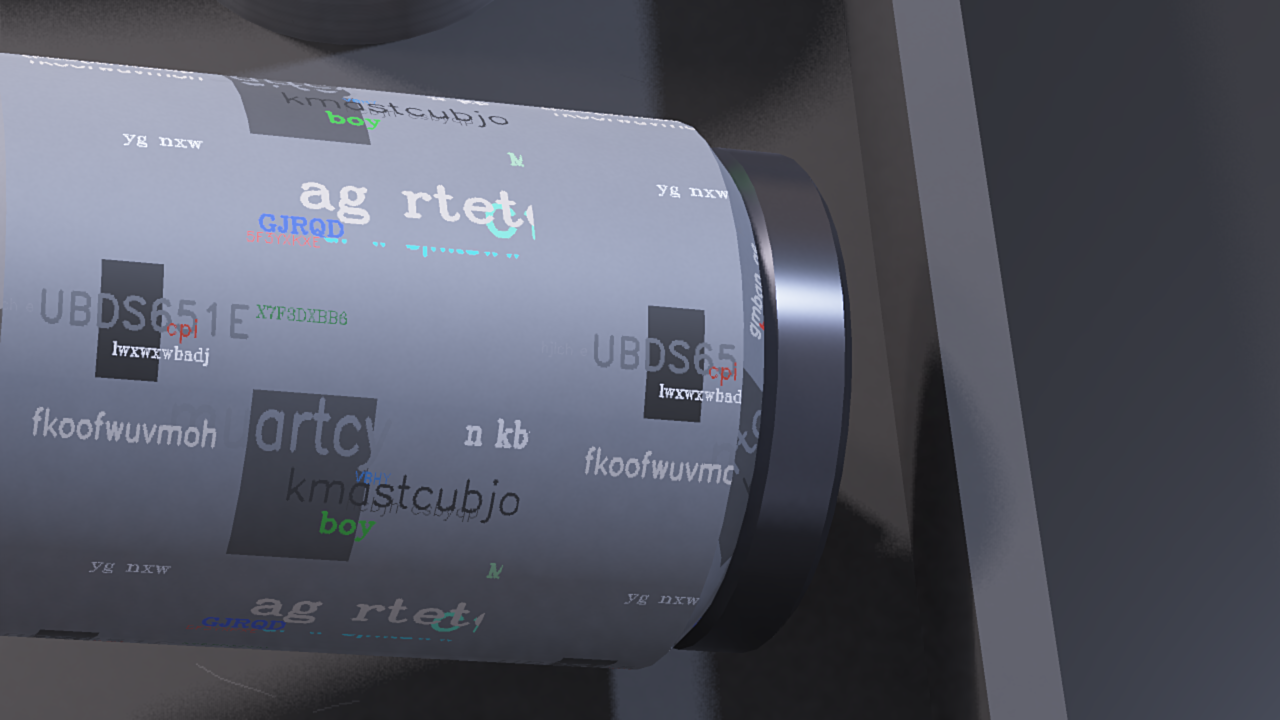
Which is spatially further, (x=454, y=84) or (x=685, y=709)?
(x=454, y=84)

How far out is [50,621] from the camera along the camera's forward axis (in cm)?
56.7

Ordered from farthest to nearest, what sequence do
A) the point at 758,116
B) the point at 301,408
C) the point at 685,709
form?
the point at 758,116 > the point at 685,709 > the point at 301,408

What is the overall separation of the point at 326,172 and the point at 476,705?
134 millimetres

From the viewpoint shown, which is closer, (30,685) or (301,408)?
(301,408)

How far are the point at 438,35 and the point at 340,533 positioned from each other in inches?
8.22

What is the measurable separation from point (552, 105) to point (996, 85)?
3.48 inches

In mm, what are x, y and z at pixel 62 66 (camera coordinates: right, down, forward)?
(-88, -45, 571)

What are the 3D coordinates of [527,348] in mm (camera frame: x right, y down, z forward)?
(-17, -2, 561)

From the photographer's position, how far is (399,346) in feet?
1.821

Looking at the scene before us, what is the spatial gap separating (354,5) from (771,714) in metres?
0.172

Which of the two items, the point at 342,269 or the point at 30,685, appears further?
the point at 30,685

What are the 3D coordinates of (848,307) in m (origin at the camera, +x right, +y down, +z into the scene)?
(0.033, -0.008, 0.586)

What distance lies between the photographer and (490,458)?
561 mm

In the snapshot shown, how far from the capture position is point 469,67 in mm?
743

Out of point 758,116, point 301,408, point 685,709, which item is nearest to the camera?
point 301,408

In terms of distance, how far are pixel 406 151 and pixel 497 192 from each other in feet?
0.050

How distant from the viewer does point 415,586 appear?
570 mm

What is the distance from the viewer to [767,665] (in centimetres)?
66.6

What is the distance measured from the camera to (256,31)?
0.749 m

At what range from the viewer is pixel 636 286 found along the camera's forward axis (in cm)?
56.9

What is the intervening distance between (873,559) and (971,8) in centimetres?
13.4

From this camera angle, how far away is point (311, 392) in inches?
21.69
